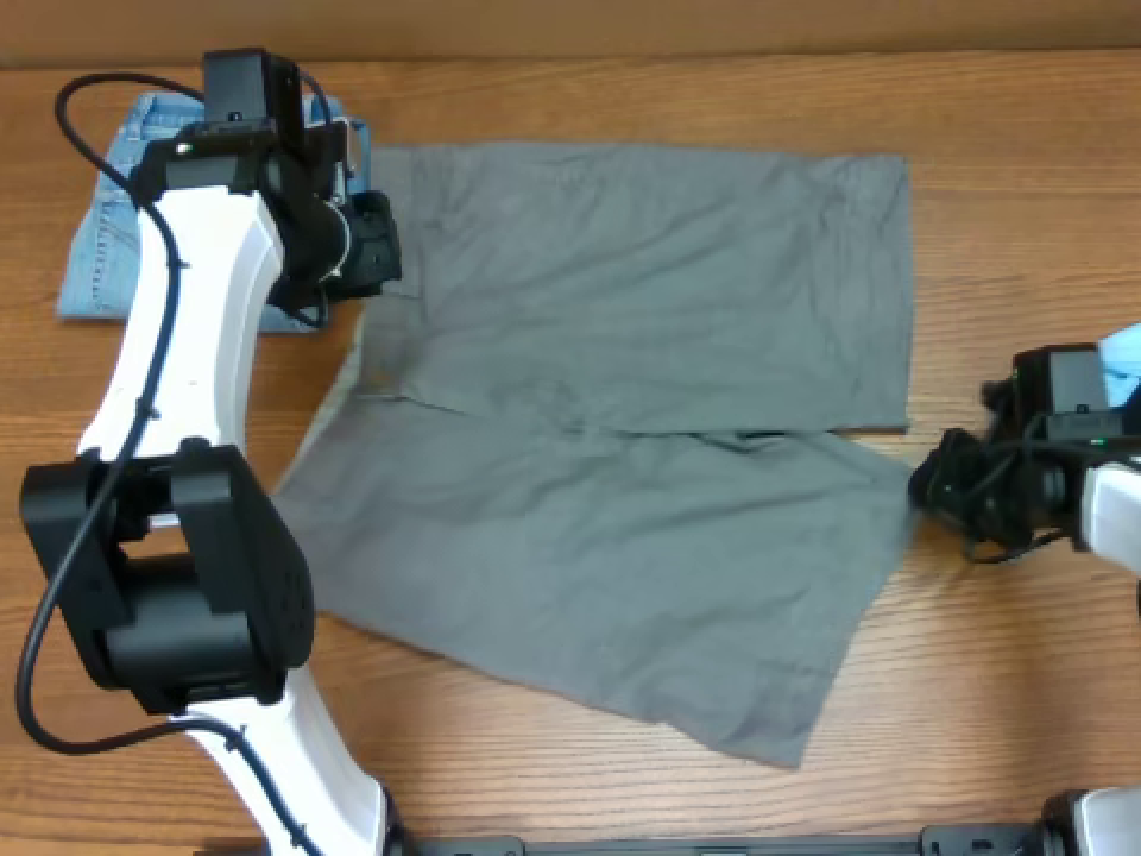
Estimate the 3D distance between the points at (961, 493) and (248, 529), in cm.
53.8
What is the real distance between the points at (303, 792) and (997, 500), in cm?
50.3
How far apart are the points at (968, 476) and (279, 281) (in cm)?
52.9
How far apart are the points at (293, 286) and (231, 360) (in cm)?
26.1
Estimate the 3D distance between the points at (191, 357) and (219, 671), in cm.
14.8
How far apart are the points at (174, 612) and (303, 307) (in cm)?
34.8
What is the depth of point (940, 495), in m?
0.823
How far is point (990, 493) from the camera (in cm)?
79.7
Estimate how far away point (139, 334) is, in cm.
52.1
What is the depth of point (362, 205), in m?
0.777
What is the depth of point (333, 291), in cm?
77.6
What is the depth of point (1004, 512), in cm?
78.9
